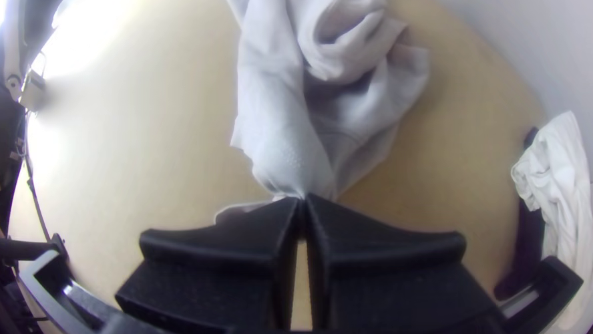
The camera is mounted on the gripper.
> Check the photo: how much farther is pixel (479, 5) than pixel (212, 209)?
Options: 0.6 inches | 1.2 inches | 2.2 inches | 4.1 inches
2.2 inches
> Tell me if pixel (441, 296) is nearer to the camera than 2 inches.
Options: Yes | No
Yes
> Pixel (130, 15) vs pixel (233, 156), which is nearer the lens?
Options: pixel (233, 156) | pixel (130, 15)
pixel (233, 156)
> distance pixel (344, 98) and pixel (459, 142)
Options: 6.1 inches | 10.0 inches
6.1 inches
